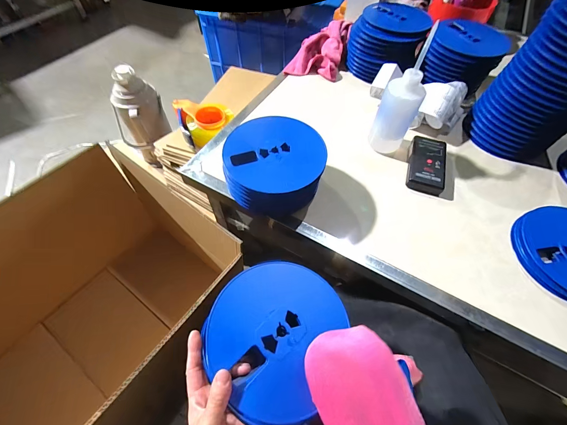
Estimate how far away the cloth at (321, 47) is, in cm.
74.2
